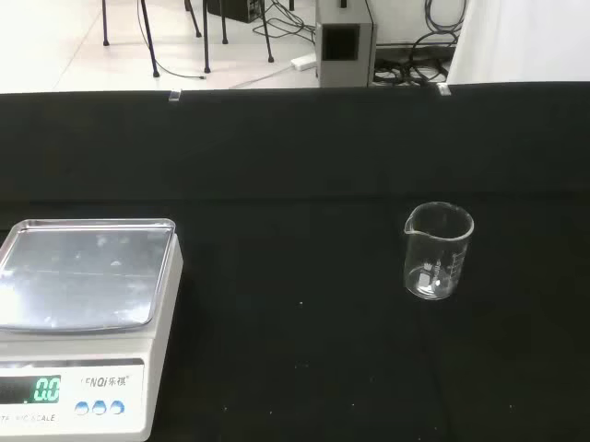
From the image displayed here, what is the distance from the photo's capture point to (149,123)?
969 mm

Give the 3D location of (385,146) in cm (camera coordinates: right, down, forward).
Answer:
(14.3, -12.2, 91.5)

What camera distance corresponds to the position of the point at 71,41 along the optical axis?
2.953 metres

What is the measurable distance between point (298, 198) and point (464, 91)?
0.442 m

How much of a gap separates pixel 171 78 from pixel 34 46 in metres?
0.823

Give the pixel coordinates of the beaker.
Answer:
[438, 251]

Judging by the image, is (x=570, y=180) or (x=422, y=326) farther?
(x=570, y=180)

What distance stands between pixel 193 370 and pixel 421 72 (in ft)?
7.424

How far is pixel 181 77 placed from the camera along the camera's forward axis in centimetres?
266.2

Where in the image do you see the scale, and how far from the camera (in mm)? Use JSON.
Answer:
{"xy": [84, 322], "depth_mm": 565}

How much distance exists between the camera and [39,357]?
551 millimetres

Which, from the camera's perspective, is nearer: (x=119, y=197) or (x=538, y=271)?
(x=538, y=271)

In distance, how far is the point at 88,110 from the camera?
3.283ft

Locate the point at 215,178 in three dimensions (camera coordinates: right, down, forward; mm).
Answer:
(-125, -66, 851)

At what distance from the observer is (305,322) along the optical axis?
0.642 m

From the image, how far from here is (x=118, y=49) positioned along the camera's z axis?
2.886 metres

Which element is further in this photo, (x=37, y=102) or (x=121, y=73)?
(x=121, y=73)

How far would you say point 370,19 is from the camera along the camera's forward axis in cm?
233.3

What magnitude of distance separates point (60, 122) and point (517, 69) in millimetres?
1112
